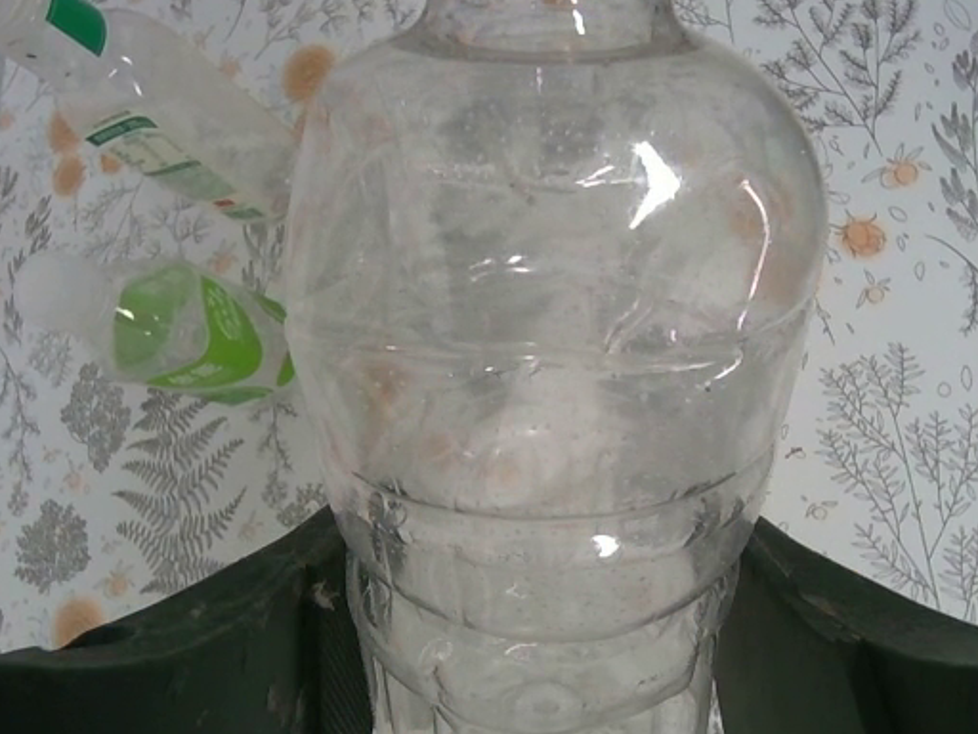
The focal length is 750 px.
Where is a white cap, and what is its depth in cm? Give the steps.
Pixel: (62, 291)
Opposite edges: (56, 330), (74, 257)
Size in pixels = √((74 - 56)² + (330 - 257)²) = 75 px
Physical size ≈ 3.2 cm
Distance from the camera = focal length · physical size / size in pixels = 750 · 3.2 / 75 = 32.0 cm
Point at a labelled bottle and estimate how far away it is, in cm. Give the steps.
Pixel: (144, 96)
Opposite edges: (78, 132), (145, 16)
Size in pixels = √((145 - 78)² + (132 - 16)²) = 134 px
Physical size ≈ 6.7 cm
Distance from the camera = focal length · physical size / size in pixels = 750 · 6.7 / 134 = 37.5 cm
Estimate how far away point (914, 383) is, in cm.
35.5
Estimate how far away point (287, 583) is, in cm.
9.4
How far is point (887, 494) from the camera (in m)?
0.35
